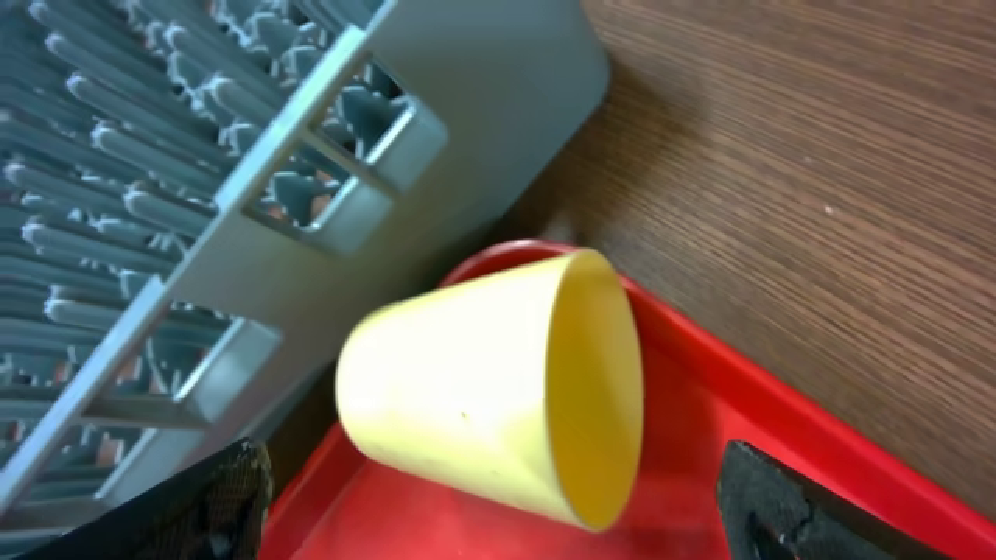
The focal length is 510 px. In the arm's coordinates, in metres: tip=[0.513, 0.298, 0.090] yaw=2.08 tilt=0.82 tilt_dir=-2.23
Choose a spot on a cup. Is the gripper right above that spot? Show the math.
Cup: at (490, 408)
Spot straight below the gripper: (536, 459)
Error right in the picture ≈ -0.012 m
Error up in the picture ≈ 0.012 m
Picture right, in the arm's axes = (cos(yaw), sin(yaw)) = (cos(2.08), sin(2.08)) = (-0.487, 0.873)
Picture up, in the arm's axes = (-sin(yaw), cos(yaw)) = (-0.873, -0.487)
Move = error right · picture right + error up · picture up = -0.012 · (-0.487, 0.873) + 0.012 · (-0.873, -0.487) = (-0.005, -0.016) m
New position = tip + move = (0.513, 0.298) + (-0.005, -0.016) = (0.508, 0.282) m
Distance to move = √((-0.005)² + (-0.016)²) = 0.017 m
Lined up (within 0.02 m)? 0.017 < 0.02, so yes
